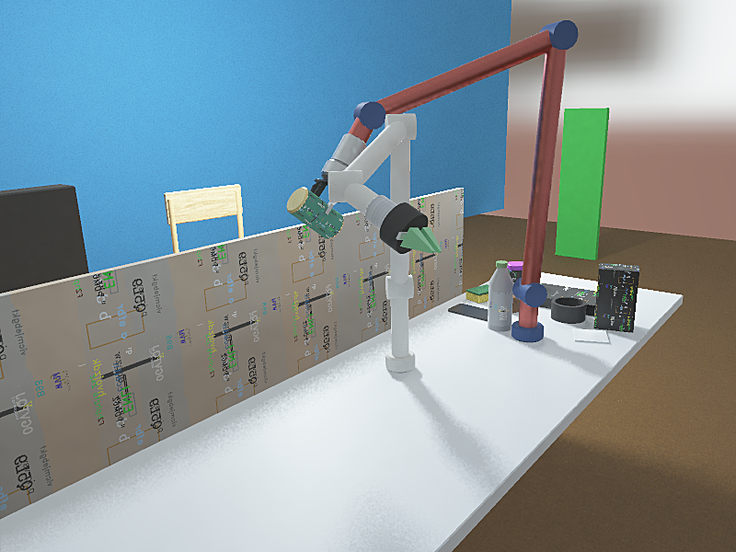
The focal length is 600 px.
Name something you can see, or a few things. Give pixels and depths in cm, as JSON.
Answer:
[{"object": "box", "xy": [616, 297], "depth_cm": 155.1}, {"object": "phone", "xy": [470, 311], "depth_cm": 172.9}, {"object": "tile", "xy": [591, 336], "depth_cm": 153.5}]

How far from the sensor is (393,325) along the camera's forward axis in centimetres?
135.2

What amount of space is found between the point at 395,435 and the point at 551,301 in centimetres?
83.6

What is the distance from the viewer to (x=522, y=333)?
4.961ft

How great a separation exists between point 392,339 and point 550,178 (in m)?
0.540

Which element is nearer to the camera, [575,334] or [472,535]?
[575,334]

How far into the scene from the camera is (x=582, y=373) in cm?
133.5

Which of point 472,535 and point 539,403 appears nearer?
point 539,403

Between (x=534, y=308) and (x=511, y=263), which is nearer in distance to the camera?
(x=534, y=308)

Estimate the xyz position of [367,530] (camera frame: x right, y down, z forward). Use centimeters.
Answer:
(-0.1, 36.9, 86.4)

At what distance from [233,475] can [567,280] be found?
1.407 meters

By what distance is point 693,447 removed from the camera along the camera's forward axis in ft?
7.200

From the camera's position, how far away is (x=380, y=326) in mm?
1985

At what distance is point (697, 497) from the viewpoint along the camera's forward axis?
6.308ft

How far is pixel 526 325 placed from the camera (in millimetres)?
1518

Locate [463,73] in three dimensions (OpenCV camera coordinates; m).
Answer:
(0.215, -0.458, 1.345)

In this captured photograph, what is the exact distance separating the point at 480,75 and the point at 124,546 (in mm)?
1150

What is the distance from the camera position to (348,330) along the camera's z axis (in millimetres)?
1857
